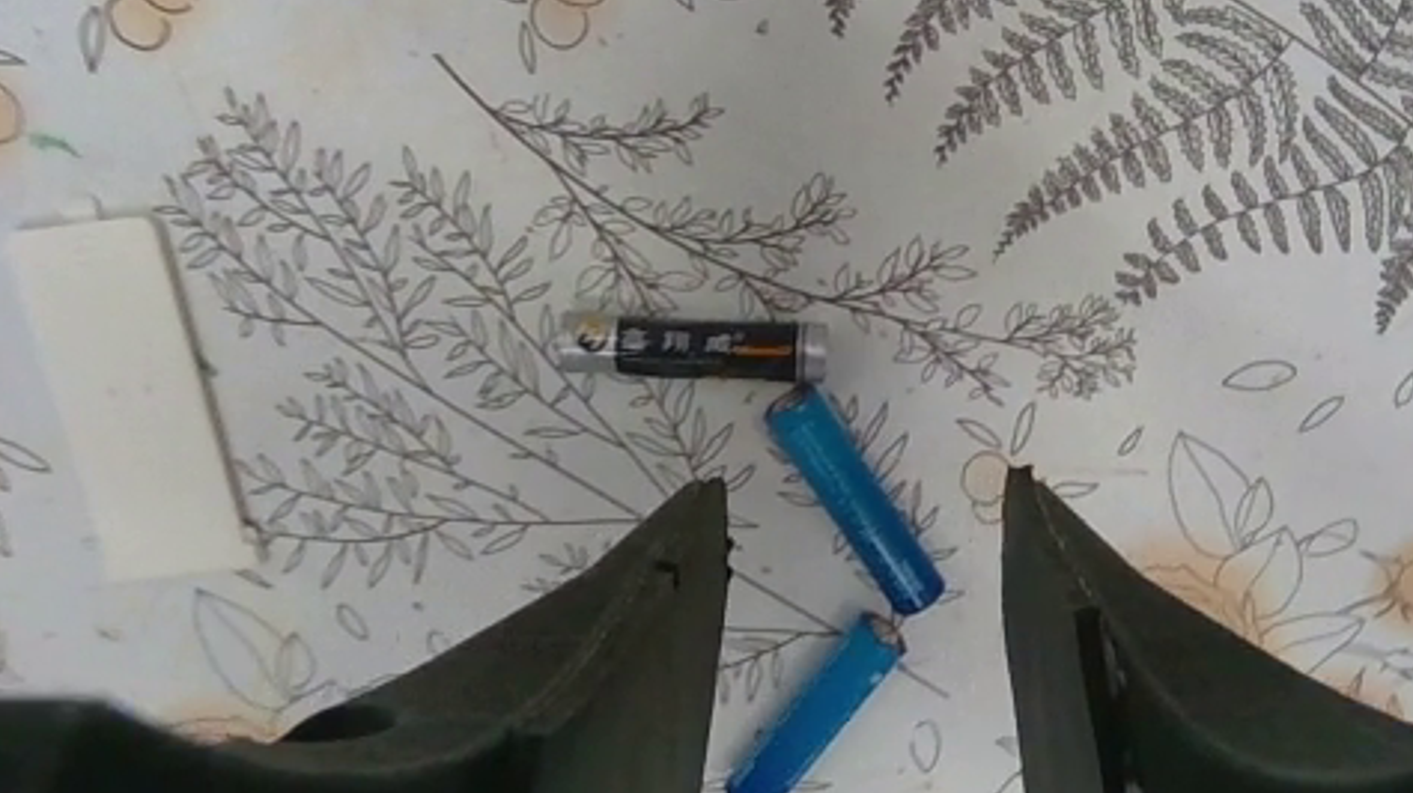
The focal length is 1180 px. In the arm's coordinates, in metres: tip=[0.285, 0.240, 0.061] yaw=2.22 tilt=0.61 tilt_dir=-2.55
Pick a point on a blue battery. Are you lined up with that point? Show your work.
Blue battery: at (809, 430)
Going straight down, the gripper lands at: (855, 390)
Error right in the image ≈ -0.008 m
Error up in the image ≈ -0.005 m
Image right, in the arm's axes = (cos(yaw), sin(yaw)) = (cos(2.22), sin(2.22)) = (-0.605, 0.797)
Image up, in the arm's axes = (-sin(yaw), cos(yaw)) = (-0.797, -0.605)
Move = error right × image right + error up × image up = -0.008 × (-0.605, 0.797) + (-0.005) × (-0.797, -0.605) = (0.009, -0.003) m
Target = tip + move = (0.285, 0.240) + (0.009, -0.003) = (0.294, 0.237) m
Distance to move = √(0.009² + (-0.003)²) = 0.009 m
Lined up (within 0.02 m)? 0.009 < 0.02, so yes
